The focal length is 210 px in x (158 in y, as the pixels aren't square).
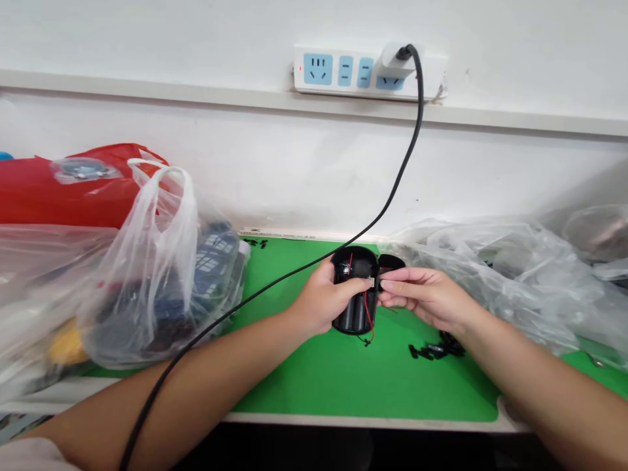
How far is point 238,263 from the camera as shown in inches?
14.94

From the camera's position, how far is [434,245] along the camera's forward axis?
15.42 inches

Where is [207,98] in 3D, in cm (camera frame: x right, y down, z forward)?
(-14.8, -25.7, 31.4)

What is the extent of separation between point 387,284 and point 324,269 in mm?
85

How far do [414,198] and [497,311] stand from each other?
0.29 meters

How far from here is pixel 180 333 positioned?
0.23 metres

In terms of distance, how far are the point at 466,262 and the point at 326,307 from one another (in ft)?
0.73

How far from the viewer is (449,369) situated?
0.25m

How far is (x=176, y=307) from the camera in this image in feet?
0.72

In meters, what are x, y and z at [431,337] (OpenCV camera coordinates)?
(0.174, 0.199, 0.284)

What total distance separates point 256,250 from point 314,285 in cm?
26.0

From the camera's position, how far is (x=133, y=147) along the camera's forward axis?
364mm

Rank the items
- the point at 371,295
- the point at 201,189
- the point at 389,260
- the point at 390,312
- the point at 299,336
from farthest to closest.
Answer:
the point at 201,189
the point at 389,260
the point at 390,312
the point at 371,295
the point at 299,336

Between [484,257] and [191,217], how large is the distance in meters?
0.54

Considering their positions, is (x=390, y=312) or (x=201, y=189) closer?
(x=390, y=312)

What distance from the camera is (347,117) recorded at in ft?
1.00

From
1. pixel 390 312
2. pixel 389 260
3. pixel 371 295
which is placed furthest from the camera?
pixel 389 260

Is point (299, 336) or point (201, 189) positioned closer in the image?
point (299, 336)

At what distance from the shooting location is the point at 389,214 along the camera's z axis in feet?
1.47

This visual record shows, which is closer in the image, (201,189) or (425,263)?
(425,263)

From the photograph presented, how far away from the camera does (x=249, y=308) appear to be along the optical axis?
339mm

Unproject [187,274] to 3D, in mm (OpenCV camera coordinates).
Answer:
(-120, 50, 216)

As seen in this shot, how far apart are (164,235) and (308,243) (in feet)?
1.01
